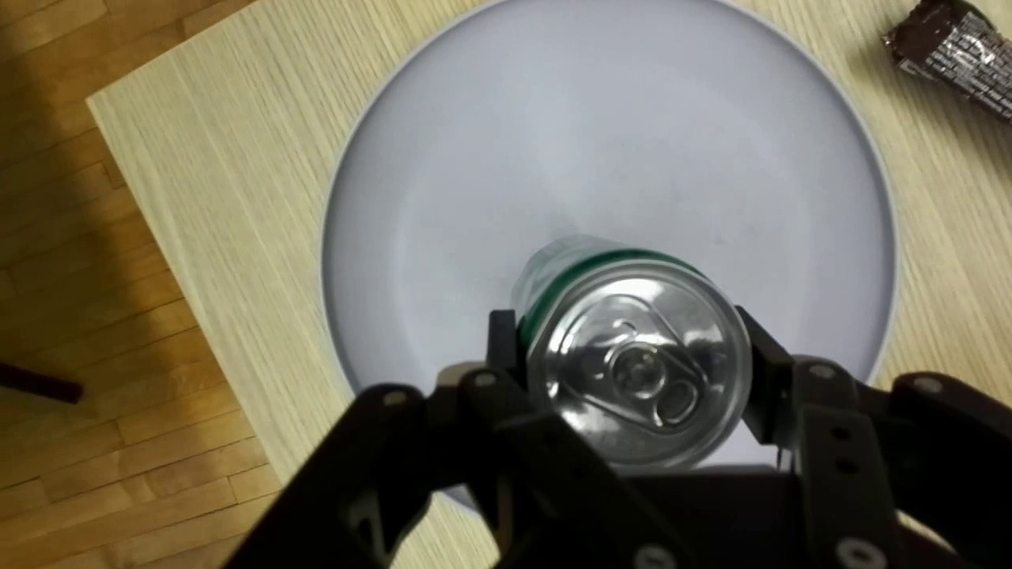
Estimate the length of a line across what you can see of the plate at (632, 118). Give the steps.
Real span ≈ 25.5 cm
Edge pixels: (331, 198), (883, 185)
Span in pixels = √((883 − 331)² + (198 − 185)²) = 552 px
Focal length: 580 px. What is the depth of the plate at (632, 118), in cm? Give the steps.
Distance = focal length × real span / span in pixels = 580 × 25.5 / 552 = 26.8 cm
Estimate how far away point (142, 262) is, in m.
1.229
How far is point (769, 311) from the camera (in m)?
0.275
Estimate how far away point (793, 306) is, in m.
0.273
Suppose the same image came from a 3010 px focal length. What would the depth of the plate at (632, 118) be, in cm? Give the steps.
Distance = focal length × real span / span in pixels = 3010 × 25.5 / 552 = 139.0 cm
